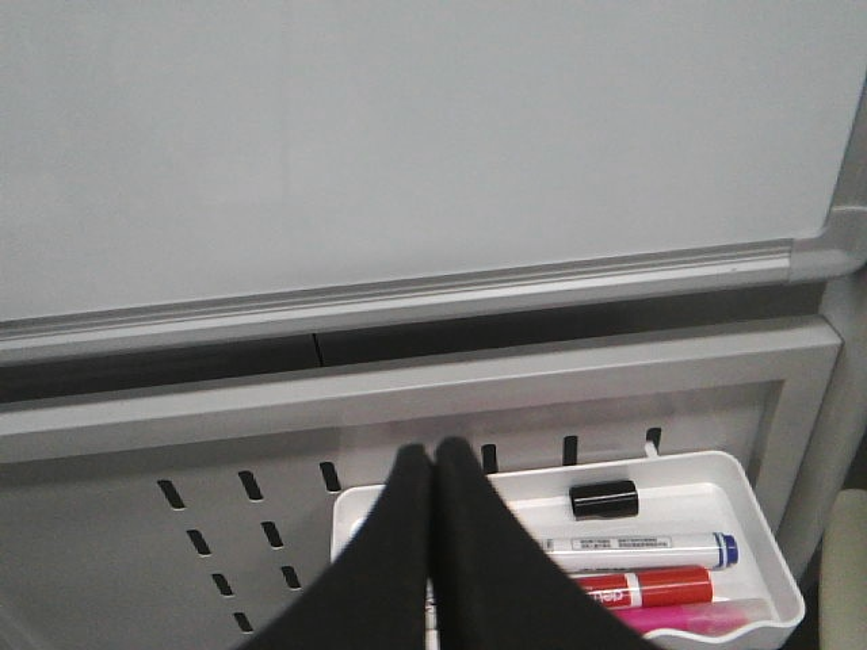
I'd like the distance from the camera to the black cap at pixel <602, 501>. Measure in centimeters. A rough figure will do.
approx. 32 centimeters

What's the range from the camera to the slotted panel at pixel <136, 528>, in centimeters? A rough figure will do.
approx. 36 centimeters

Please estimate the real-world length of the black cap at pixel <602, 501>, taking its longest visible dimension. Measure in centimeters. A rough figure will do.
approx. 3 centimeters

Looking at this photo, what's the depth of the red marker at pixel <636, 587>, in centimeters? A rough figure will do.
approx. 29 centimeters

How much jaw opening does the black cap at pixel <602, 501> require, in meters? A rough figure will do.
approx. 0.02 meters

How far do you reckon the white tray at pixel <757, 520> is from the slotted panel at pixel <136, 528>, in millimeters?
approx. 312 millimeters

